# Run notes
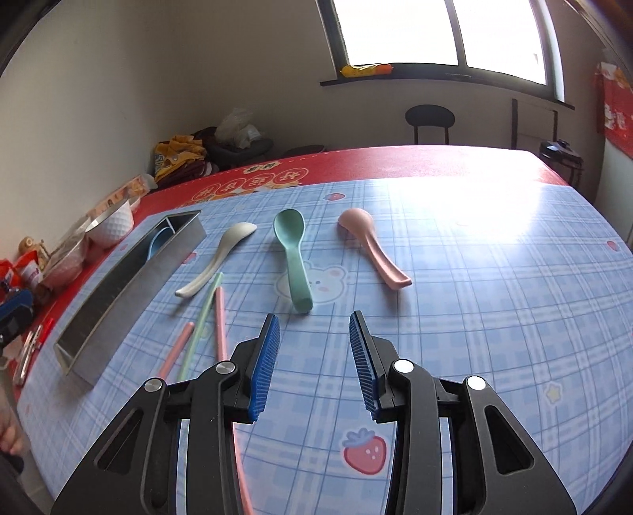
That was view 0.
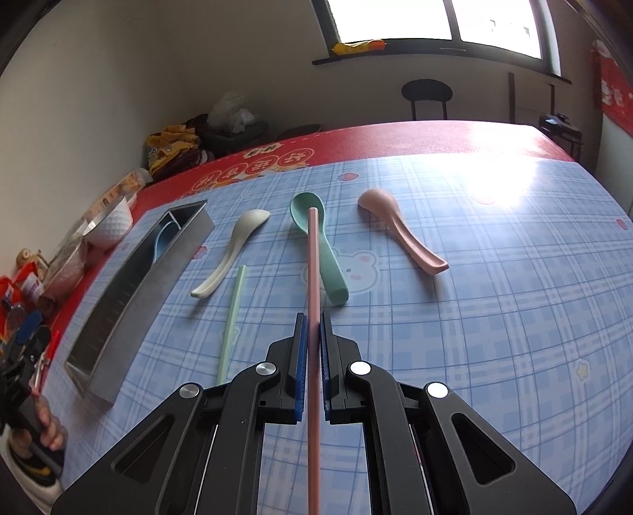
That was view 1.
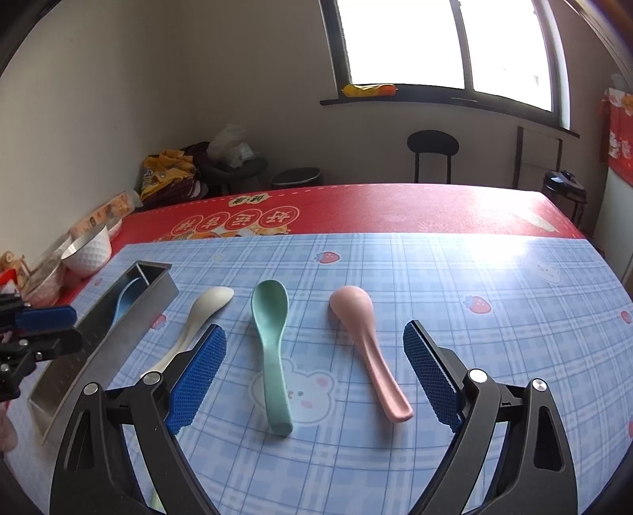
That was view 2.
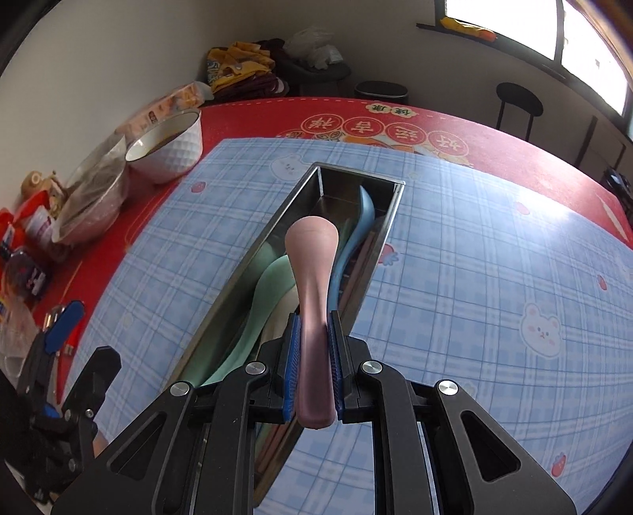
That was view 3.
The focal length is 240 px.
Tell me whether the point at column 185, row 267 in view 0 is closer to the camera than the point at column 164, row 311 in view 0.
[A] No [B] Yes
[A]
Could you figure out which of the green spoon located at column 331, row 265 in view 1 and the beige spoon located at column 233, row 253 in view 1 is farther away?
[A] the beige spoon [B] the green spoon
[A]
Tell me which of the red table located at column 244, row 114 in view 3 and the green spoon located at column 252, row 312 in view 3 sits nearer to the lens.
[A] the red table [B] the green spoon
[B]
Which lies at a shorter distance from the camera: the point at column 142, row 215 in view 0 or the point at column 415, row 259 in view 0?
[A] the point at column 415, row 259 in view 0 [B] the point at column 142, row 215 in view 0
[A]
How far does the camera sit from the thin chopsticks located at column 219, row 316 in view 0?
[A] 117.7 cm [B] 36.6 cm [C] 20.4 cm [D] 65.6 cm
[C]
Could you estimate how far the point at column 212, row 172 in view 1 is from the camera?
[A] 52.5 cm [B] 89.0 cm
[A]
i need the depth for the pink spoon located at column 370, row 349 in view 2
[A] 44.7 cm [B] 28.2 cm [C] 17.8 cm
[C]
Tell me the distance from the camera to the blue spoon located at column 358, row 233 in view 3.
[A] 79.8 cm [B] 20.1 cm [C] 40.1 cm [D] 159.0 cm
[B]
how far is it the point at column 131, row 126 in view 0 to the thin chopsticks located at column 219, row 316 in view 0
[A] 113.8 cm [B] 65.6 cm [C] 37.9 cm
[A]
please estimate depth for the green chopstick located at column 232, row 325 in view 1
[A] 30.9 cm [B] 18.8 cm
[B]
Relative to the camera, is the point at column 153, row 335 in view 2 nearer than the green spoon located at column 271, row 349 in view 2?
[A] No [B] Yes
[A]
